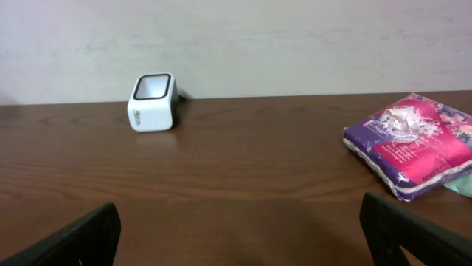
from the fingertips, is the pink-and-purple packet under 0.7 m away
yep
